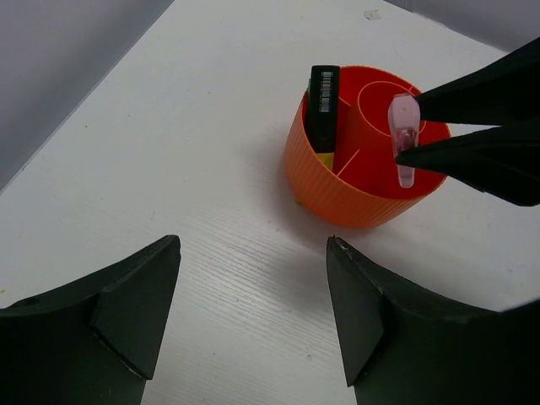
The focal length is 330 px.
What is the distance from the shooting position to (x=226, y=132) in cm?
38.5

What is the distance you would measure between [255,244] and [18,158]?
267 millimetres

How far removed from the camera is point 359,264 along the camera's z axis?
4.15 inches

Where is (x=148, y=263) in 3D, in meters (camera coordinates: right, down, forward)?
(-0.039, 0.019, 0.111)

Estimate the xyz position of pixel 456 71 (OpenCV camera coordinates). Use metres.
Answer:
(0.297, -0.207, 0.504)

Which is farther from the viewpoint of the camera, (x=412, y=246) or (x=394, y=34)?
(x=394, y=34)

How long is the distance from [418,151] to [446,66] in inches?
17.12

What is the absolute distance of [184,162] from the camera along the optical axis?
1.182 ft

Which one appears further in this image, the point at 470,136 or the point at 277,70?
the point at 277,70

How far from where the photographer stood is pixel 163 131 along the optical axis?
0.37 meters

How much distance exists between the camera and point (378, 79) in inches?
13.21

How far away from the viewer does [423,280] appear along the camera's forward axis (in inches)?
13.71

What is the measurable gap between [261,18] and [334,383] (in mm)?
475

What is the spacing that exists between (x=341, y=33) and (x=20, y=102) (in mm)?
430

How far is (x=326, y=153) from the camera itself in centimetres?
29.9

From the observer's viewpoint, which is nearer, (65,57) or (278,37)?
(65,57)

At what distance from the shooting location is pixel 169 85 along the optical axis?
1.315ft
